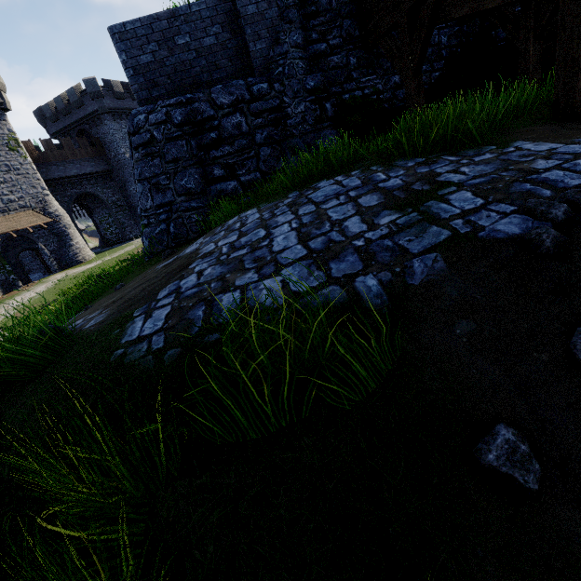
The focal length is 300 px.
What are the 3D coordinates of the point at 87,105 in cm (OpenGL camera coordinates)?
(-2298, 2089, -3359)

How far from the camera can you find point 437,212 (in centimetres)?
249

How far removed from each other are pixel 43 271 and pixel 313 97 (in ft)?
106

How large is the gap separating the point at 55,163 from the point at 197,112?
33.6m

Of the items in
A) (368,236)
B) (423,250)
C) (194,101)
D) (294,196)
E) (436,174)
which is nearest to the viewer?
(423,250)

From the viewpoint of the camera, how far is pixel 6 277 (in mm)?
25000

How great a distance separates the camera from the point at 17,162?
26.2 metres

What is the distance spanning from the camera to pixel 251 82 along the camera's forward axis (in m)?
8.04

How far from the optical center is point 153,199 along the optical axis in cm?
789

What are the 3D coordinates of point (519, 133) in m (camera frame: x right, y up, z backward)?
(2.80, 1.92, -3.64)

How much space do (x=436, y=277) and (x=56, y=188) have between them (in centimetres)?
4081

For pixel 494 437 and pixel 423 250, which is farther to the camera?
pixel 423 250

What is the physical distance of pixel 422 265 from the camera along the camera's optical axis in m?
2.06

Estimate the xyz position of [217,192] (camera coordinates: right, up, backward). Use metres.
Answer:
(-2.02, 2.73, -8.25)

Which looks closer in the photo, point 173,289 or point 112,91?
point 173,289

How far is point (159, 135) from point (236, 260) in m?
6.42

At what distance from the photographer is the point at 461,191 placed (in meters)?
2.64

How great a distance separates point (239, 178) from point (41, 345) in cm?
674

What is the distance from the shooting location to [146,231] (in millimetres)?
8198

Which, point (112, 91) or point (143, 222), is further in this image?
point (112, 91)

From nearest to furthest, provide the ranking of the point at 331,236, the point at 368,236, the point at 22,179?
the point at 368,236, the point at 331,236, the point at 22,179

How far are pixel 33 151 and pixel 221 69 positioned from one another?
3274cm

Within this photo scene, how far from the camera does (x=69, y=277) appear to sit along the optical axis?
23.5 m
